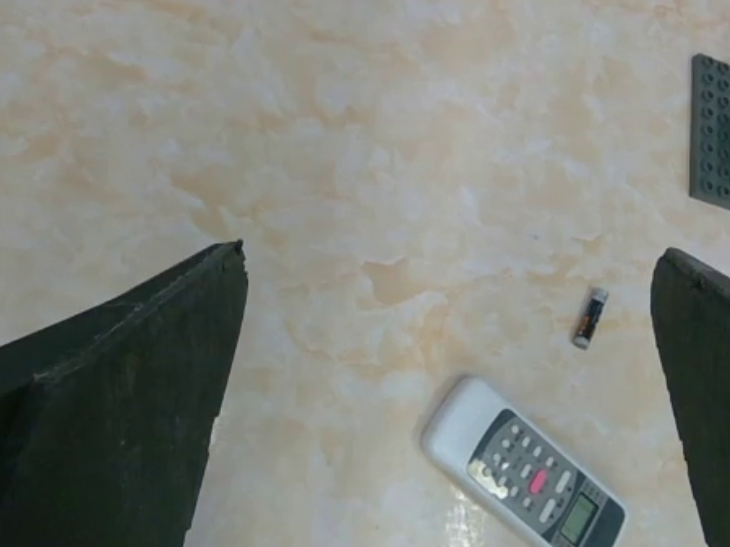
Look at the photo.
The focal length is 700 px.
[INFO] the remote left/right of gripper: right
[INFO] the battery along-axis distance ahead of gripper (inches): 5.7
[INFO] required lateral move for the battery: right
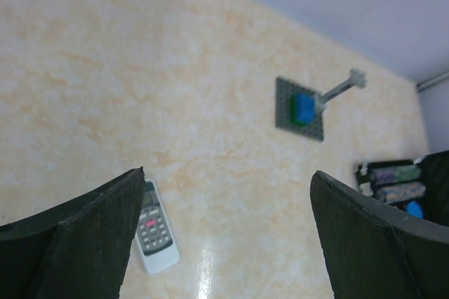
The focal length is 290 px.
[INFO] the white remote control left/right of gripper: left
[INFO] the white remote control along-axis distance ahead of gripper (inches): 2.4
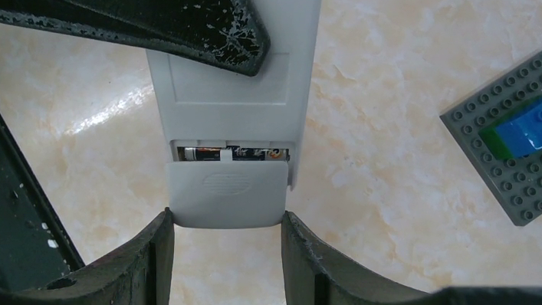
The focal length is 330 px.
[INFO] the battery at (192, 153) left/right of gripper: left
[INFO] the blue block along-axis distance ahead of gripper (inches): 4.9
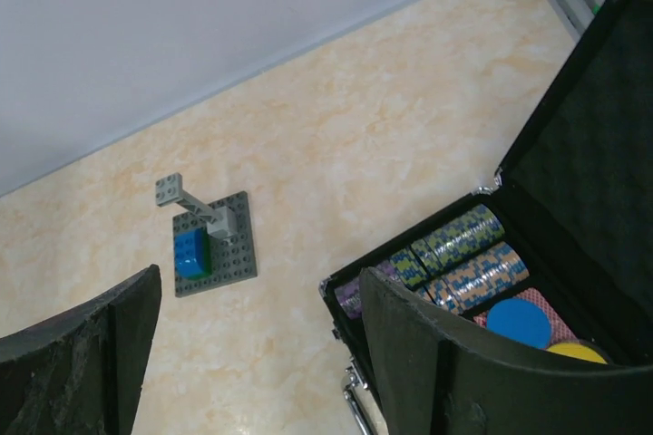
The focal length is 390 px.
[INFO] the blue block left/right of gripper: left
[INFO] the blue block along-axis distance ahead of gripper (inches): 9.3
